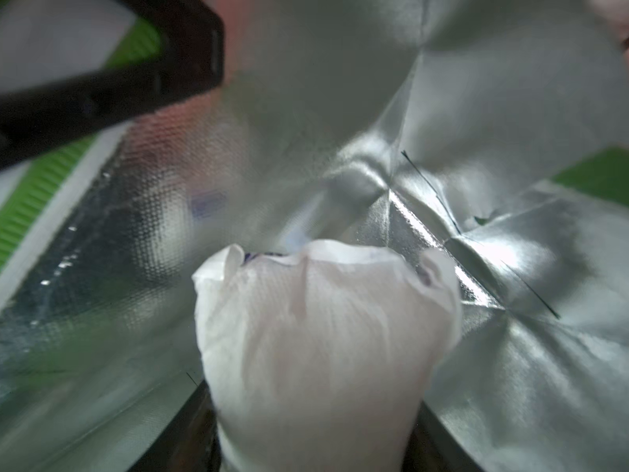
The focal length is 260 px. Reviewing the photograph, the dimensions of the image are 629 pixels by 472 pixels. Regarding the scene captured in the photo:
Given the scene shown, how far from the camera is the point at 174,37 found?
53 millimetres

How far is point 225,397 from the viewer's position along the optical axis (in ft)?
0.193

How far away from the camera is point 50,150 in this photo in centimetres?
4.6

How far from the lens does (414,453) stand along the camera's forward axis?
79 millimetres

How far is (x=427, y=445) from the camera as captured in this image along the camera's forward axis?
0.244ft

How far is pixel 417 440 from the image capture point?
0.263 ft

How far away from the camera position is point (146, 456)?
0.212 ft
